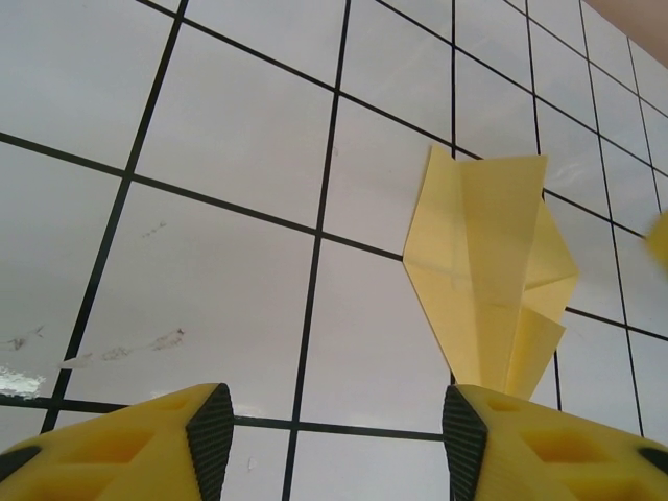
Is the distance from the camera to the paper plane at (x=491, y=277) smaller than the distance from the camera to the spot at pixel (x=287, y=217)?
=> no
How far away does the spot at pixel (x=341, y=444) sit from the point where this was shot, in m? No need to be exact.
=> 0.21m, roughly.
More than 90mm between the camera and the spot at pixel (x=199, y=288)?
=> yes
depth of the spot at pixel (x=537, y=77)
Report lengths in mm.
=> Looks like 394mm.
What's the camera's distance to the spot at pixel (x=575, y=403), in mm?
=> About 298mm.
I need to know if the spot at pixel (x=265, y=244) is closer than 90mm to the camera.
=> no
